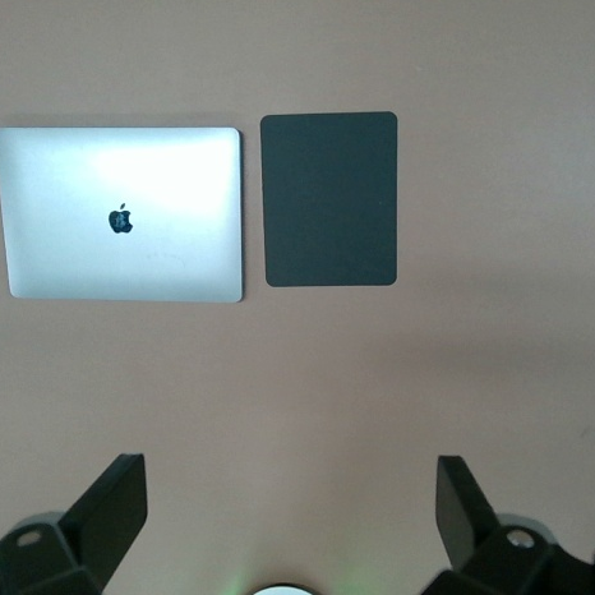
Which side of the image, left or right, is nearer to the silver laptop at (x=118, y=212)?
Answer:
left
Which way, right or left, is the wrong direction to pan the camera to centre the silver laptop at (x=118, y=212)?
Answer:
right
